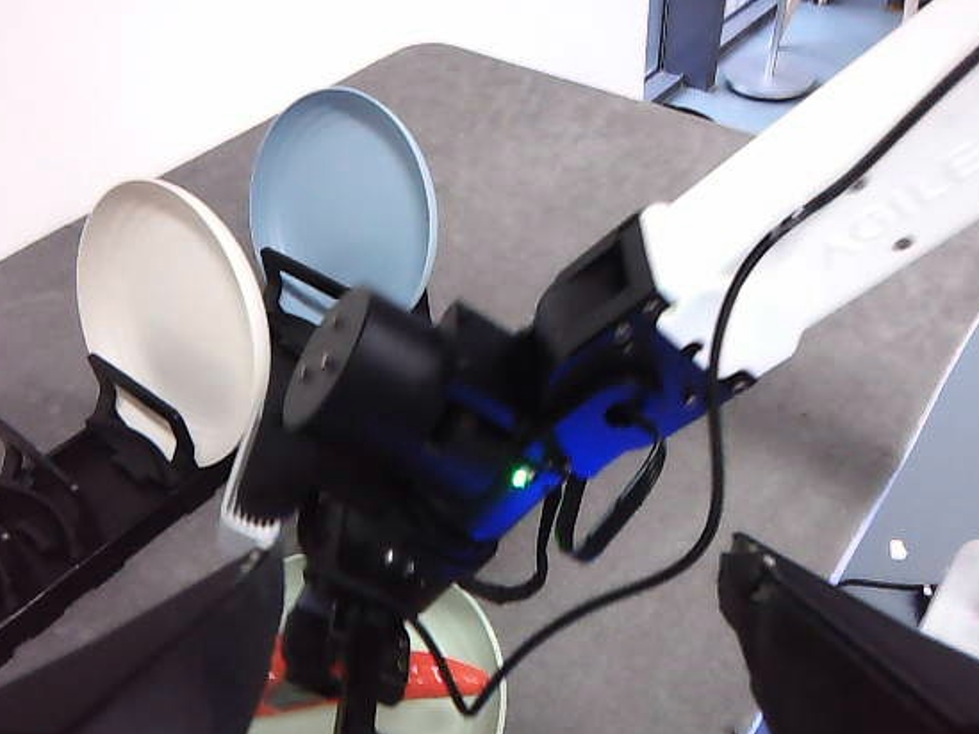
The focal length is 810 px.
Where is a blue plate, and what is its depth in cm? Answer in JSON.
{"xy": [341, 193], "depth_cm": 64.7}
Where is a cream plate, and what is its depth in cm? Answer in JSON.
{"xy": [170, 319], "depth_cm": 57.8}
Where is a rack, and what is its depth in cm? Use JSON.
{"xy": [29, 558], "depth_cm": 52.1}
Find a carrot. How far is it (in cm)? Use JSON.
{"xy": [428, 677], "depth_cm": 46.0}
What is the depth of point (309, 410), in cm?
28.6
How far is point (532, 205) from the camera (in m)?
0.824
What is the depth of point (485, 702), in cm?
45.2
